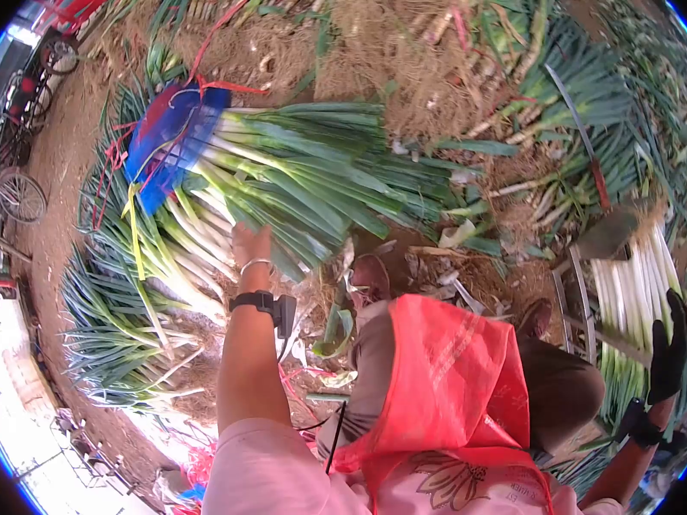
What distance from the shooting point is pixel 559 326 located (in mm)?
649

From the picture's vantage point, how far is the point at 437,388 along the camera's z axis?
0.244 metres

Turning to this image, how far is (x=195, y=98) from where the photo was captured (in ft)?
1.867

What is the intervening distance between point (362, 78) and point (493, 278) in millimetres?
635

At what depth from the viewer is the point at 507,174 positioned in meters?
0.583

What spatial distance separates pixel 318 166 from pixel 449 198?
0.351 m

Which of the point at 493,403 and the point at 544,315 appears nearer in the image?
the point at 493,403

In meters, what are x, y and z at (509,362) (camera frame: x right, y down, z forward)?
(0.238, 0.154, 0.304)

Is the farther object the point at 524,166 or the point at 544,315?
the point at 544,315

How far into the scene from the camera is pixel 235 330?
309mm

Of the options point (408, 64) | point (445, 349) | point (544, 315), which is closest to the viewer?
point (445, 349)

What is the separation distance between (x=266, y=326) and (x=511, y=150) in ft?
2.364

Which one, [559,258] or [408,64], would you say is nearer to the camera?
[408,64]

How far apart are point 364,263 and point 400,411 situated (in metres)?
0.510

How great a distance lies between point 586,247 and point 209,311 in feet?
4.094

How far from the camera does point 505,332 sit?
28.5 cm

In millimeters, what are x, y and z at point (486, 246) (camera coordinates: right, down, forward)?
(395, -29, 656)

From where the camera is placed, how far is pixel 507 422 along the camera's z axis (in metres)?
0.299

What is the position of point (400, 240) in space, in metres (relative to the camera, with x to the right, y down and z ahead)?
(0.149, -0.045, 0.681)

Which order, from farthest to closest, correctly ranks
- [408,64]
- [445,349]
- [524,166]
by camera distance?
[524,166]
[408,64]
[445,349]

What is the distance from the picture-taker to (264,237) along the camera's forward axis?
0.465 m

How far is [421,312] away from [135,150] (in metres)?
0.831

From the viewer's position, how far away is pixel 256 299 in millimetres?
368
